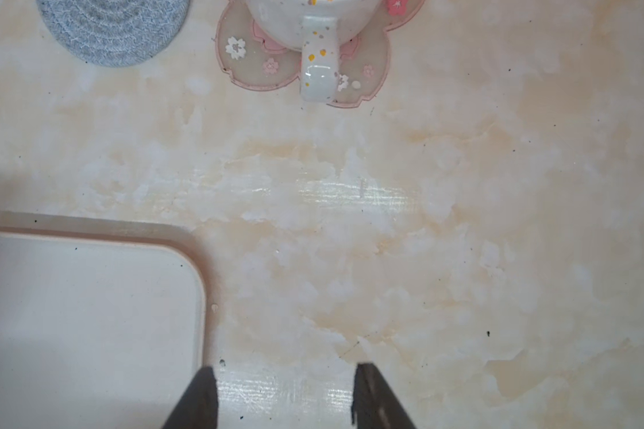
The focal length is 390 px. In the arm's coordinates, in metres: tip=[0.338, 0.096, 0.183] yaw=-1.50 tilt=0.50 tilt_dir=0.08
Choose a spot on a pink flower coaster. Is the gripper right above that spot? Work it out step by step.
Pink flower coaster: at (258, 64)
Going straight down, the gripper lands at: (283, 255)
Gap right in the picture: about -0.016 m
Gap up in the picture: about 0.123 m
Picture right, in the arm's axes = (cos(yaw), sin(yaw)) = (cos(-1.50), sin(-1.50)) = (0.071, -0.997)
Picture up, in the arm's axes = (-sin(yaw), cos(yaw)) = (0.997, 0.071)
Move = gap right * picture right + gap up * picture up = -0.016 * (0.071, -0.997) + 0.123 * (0.997, 0.071) = (0.121, 0.025) m
Goal = tip + move = (0.338, 0.096) + (0.121, 0.025) = (0.459, 0.121) m
Distance to move = sqrt(0.121^2 + 0.025^2) = 0.124 m
Lined up (within 0.02 m)? 0.124 >= 0.02, so no
